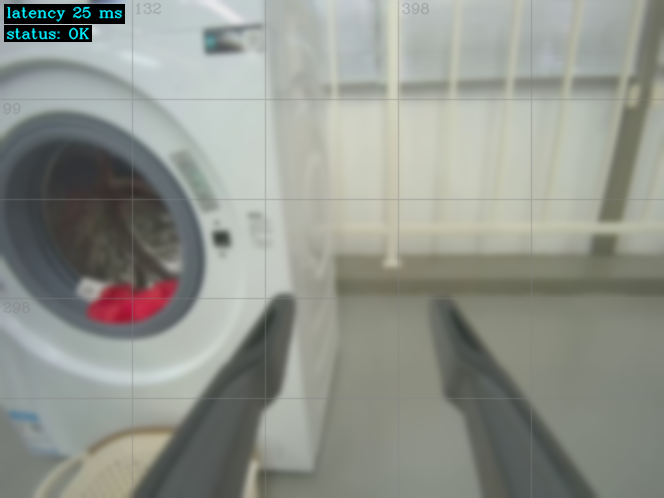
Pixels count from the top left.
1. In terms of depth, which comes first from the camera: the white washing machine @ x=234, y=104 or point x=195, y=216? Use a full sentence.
Between the white washing machine @ x=234, y=104 and point x=195, y=216, the one that comes first in depth is the white washing machine @ x=234, y=104.
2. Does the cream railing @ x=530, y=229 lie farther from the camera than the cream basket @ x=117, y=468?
Yes.
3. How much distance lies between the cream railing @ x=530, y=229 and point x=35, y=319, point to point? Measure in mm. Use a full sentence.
The direct distance between the cream railing @ x=530, y=229 and point x=35, y=319 works out to 1343 millimeters.
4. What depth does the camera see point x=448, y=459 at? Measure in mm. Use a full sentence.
Judging by eye, point x=448, y=459 is 573 millimeters from the camera.
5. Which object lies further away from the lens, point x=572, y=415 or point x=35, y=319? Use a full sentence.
Checking point x=572, y=415 against point x=35, y=319, the farther from the camera turns out to be point x=572, y=415.
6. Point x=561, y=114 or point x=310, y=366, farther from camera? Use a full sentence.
Of point x=561, y=114 and point x=310, y=366, the camera is farther from point x=561, y=114.
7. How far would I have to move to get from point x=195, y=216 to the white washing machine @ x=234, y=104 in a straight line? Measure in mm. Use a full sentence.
Point x=195, y=216 and the white washing machine @ x=234, y=104 are 153 millimeters apart.
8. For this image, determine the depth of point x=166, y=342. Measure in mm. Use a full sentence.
The camera is separated from point x=166, y=342 by 517 millimeters.
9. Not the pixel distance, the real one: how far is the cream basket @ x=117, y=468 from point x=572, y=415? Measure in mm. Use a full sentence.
The distance of the cream basket @ x=117, y=468 from point x=572, y=415 is about 821 millimeters.
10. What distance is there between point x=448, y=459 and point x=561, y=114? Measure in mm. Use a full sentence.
A straight line from point x=448, y=459 to point x=561, y=114 would be 1105 millimeters long.
